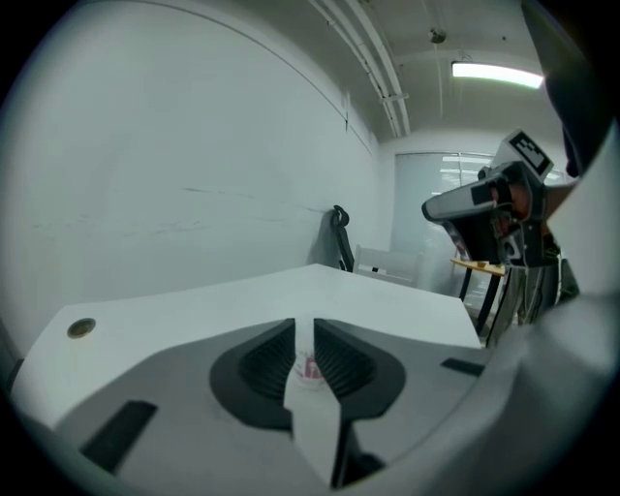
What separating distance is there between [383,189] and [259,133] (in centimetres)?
228.4

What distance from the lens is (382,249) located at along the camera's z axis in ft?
7.780

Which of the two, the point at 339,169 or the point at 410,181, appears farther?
the point at 410,181

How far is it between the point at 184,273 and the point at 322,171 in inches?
42.61

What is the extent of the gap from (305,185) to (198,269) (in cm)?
79.7

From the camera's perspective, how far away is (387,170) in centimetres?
217.4

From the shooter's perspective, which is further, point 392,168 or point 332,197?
point 392,168

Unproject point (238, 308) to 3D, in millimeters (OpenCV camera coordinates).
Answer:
(-148, 127, 278)

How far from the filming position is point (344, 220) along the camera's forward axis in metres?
1.259

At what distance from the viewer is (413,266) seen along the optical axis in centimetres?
62.4

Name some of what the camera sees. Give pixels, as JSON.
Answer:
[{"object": "container", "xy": [307, 367]}]

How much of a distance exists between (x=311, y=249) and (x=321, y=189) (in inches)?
18.44

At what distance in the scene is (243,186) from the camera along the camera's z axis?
62.7 centimetres

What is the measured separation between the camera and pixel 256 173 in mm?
663

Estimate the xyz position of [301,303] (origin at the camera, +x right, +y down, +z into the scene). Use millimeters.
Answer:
(-17, 129, 328)

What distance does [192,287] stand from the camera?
0.505 meters

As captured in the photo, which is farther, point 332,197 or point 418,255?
point 332,197

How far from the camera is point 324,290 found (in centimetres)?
41.0
